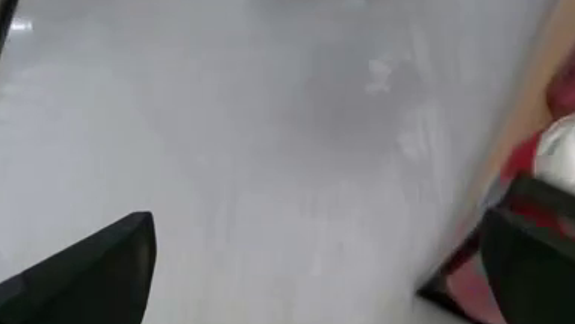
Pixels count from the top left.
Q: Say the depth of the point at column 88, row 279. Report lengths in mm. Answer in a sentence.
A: The point at column 88, row 279 has a depth from the camera of 72 mm.
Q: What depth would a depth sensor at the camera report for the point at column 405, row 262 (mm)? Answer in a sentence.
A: The point at column 405, row 262 sits 317 mm from the camera.
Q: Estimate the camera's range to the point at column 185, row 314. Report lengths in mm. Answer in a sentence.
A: Judging by eye, the point at column 185, row 314 is 310 mm from the camera.
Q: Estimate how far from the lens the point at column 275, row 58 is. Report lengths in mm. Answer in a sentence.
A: In this image, the depth of the point at column 275, row 58 is roughly 396 mm.
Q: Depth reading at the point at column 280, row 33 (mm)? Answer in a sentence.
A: Measured from the camera, the point at column 280, row 33 is 407 mm away.
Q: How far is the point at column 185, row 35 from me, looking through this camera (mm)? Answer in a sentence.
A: The point at column 185, row 35 appears at a camera distance of 413 mm.
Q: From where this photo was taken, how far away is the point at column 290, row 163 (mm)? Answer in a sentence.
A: The range from the camera to the point at column 290, row 163 is 353 mm.
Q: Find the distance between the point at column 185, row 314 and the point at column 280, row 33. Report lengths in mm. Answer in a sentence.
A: The straight-line distance between the point at column 185, row 314 and the point at column 280, row 33 is 237 mm.
